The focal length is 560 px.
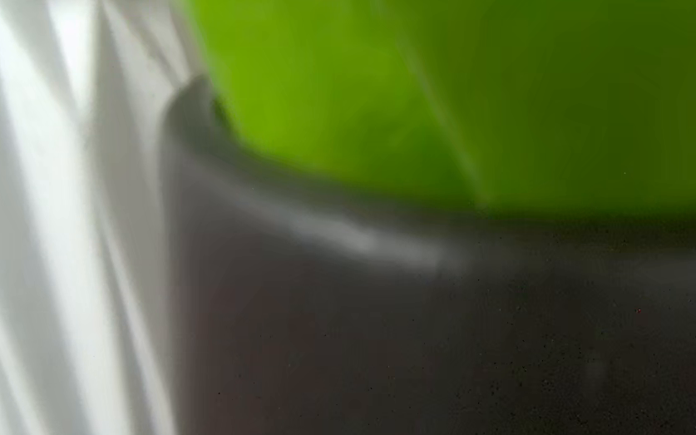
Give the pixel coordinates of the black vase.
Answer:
(508, 418)

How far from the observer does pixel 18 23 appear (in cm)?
12.5

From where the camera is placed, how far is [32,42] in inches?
4.94

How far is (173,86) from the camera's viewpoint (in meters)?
0.140

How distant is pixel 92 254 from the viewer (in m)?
0.135

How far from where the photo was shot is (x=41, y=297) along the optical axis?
0.445ft

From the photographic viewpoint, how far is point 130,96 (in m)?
0.133

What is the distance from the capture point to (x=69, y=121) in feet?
0.418

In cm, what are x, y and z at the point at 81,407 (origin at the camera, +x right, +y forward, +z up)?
(-5.8, 14.6, -4.1)

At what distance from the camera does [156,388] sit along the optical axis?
0.497ft
